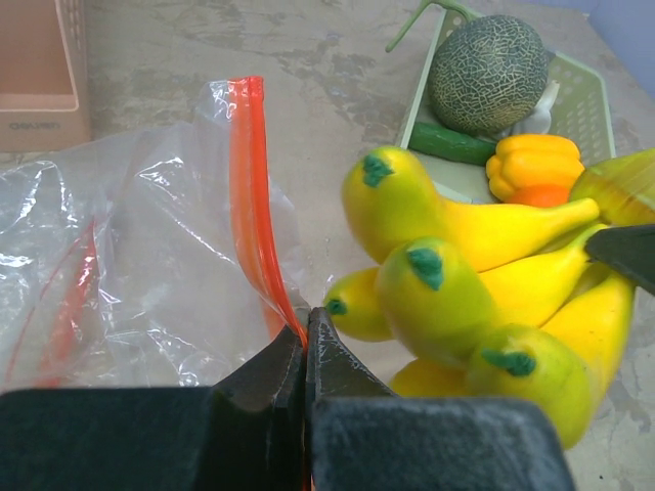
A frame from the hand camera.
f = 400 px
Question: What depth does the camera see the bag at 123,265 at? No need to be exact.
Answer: 11 in

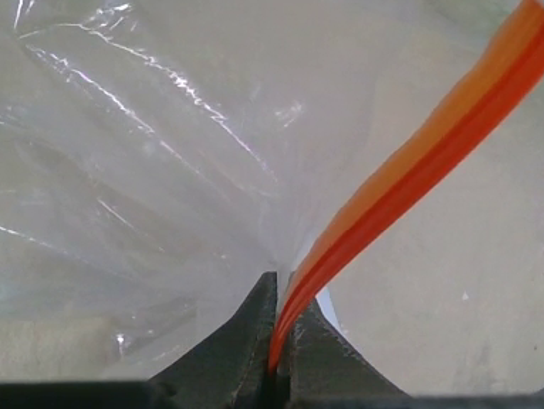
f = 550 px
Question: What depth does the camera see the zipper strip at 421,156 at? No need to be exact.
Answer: 3 in

